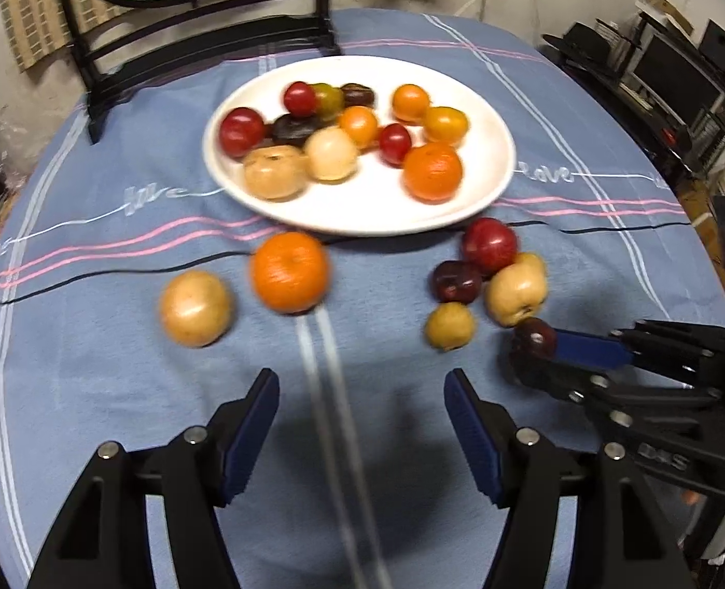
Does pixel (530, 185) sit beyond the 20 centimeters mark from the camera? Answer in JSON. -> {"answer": true}
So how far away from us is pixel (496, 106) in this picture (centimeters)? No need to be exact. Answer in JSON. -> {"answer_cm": 30}
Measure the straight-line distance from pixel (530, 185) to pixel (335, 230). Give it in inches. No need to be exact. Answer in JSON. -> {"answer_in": 8}
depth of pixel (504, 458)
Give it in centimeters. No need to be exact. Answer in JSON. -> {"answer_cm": 7}
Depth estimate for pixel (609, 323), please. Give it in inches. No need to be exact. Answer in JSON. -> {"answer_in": 8}
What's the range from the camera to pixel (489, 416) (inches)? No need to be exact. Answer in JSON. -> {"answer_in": 3}
